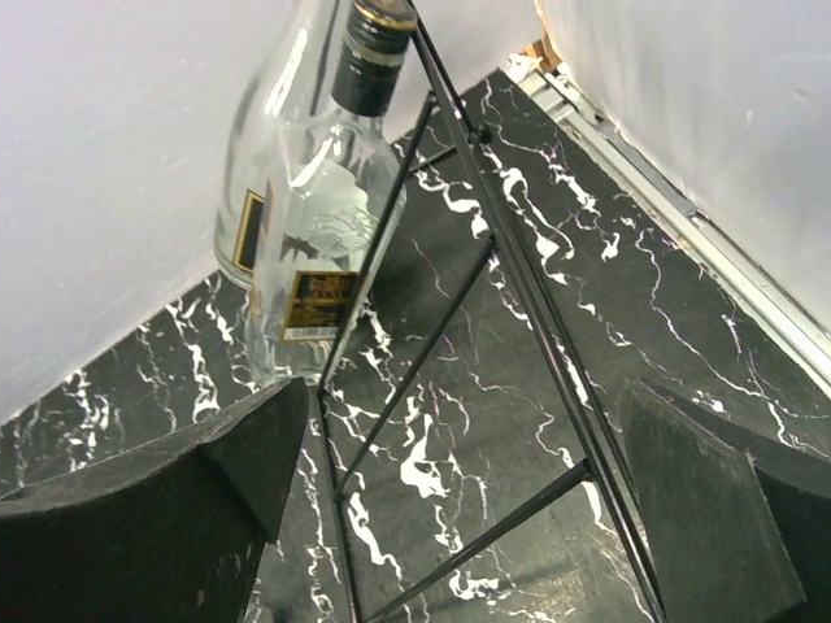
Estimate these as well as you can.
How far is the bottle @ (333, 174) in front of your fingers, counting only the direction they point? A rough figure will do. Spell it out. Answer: seventeen centimetres
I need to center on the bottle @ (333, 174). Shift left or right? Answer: left
